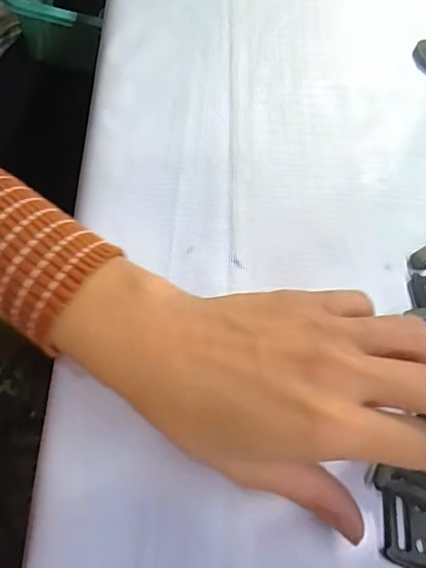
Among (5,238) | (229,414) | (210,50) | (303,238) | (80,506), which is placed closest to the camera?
(229,414)

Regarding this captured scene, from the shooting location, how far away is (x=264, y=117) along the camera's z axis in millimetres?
324

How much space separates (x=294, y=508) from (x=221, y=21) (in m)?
0.31

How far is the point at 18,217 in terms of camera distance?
0.714 ft

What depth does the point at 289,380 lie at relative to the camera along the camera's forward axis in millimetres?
192

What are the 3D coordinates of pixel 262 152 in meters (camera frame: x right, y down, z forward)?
(0.031, -0.084, 0.313)

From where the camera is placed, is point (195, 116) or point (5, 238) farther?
point (195, 116)

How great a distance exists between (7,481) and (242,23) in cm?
39.4

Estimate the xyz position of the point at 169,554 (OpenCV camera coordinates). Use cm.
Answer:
(-2.0, 11.4, 23.5)

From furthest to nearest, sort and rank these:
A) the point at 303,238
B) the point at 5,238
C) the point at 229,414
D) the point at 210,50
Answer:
the point at 210,50 → the point at 303,238 → the point at 5,238 → the point at 229,414

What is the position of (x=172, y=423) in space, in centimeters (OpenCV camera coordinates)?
(-1.6, 5.1, 19.9)

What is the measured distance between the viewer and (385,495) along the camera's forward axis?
253 mm

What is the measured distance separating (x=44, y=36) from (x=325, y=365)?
0.49m

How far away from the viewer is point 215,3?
359 mm

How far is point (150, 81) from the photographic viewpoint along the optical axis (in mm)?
326

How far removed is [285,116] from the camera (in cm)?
32.4

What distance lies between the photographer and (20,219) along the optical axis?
0.711 feet

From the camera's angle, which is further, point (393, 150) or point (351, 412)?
point (393, 150)

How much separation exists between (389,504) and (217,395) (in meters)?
0.11

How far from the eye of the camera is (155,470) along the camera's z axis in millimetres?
244

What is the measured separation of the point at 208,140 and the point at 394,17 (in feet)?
0.62

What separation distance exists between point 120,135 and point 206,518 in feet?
0.70

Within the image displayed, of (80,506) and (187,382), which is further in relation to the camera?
(80,506)
